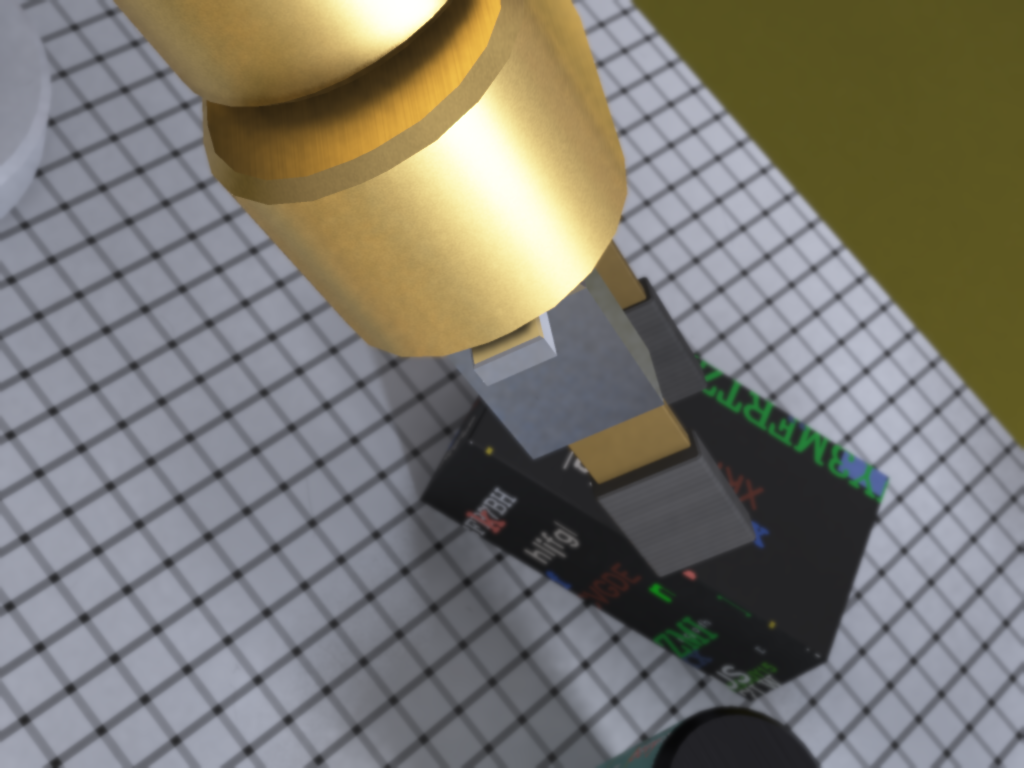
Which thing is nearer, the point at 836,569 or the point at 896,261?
the point at 836,569

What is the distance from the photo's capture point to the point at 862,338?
72.0 centimetres

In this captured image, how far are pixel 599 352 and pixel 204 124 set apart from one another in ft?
0.253

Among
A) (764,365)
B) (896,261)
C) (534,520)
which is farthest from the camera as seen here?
(896,261)

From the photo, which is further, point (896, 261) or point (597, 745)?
point (896, 261)

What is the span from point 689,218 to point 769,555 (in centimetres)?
20.8

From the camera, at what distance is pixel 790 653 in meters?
0.564

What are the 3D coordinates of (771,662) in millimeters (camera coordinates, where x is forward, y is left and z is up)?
(575, -102, -110)

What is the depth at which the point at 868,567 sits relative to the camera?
66.0 centimetres

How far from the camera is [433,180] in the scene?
8.05 inches

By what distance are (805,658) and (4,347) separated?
1.085 feet

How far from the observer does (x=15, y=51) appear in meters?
0.580

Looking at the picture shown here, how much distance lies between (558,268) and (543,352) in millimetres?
15

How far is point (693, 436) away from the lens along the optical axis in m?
0.299

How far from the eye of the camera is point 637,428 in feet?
0.952

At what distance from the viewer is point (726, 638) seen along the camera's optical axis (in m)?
0.576

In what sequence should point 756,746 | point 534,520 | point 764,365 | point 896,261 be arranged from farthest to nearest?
point 896,261
point 764,365
point 534,520
point 756,746

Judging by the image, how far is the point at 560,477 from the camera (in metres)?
0.551

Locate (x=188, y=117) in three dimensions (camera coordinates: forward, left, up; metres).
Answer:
(0.638, 0.141, 0.116)

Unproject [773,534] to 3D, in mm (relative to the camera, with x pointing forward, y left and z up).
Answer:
(573, -103, -59)

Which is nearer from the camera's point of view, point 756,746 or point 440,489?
point 756,746

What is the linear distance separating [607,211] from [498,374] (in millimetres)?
31

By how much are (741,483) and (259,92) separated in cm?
39.8
